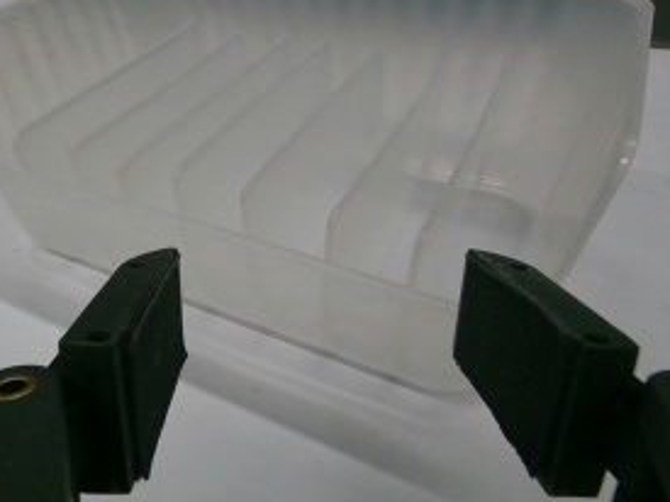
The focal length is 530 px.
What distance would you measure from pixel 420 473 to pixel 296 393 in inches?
1.86

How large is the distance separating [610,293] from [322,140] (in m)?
0.13

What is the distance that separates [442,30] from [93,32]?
16.4 centimetres

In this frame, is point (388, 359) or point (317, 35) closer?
point (388, 359)

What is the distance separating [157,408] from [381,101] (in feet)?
0.67

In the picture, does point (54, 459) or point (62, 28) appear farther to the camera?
point (62, 28)

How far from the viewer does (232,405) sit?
176 millimetres

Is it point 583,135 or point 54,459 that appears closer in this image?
point 54,459

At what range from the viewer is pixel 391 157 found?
0.624 ft

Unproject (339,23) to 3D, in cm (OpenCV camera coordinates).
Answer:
(0.2, -10.4, 24.7)

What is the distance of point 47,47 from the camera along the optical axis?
0.745ft

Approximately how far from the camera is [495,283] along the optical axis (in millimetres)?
93

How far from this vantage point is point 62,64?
23.6 centimetres

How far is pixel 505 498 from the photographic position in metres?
0.16

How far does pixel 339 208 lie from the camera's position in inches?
5.97

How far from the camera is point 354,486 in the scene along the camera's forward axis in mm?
158

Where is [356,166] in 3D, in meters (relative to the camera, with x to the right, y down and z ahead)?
(0.009, -0.039, 0.249)

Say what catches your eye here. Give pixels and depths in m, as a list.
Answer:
- tray wall (308, 279): 0.160 m
